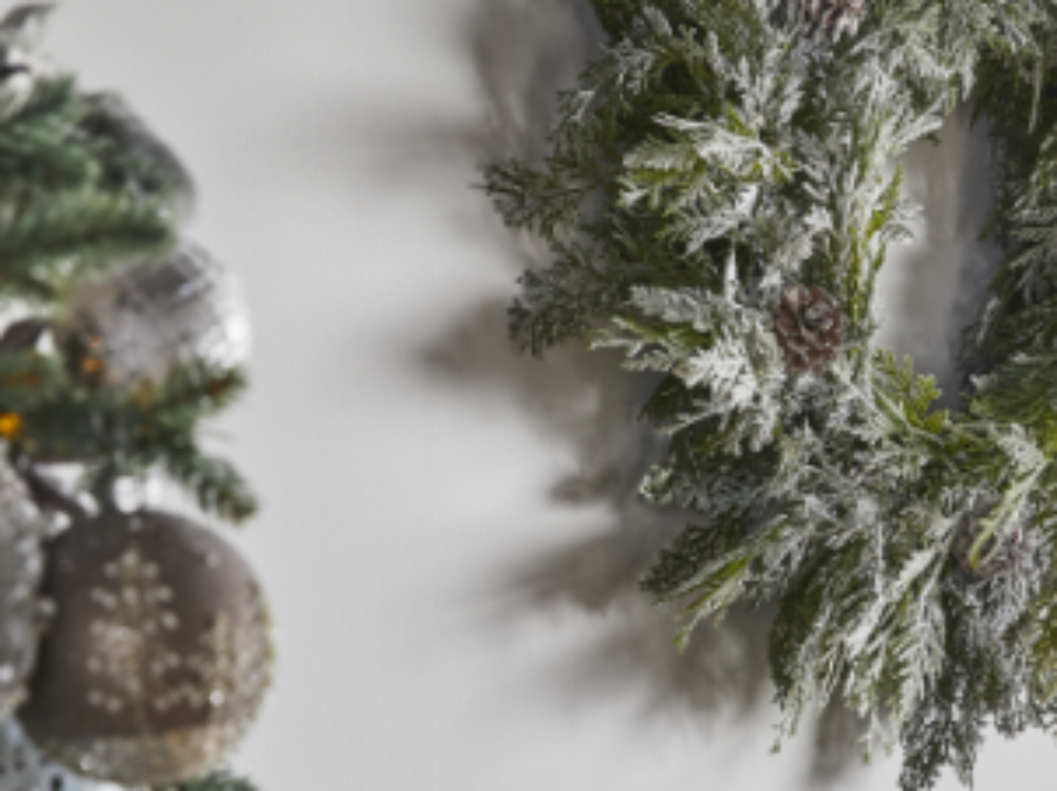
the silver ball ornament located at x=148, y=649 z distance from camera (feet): 4.0
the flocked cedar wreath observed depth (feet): 6.1
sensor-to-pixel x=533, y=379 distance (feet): 6.0
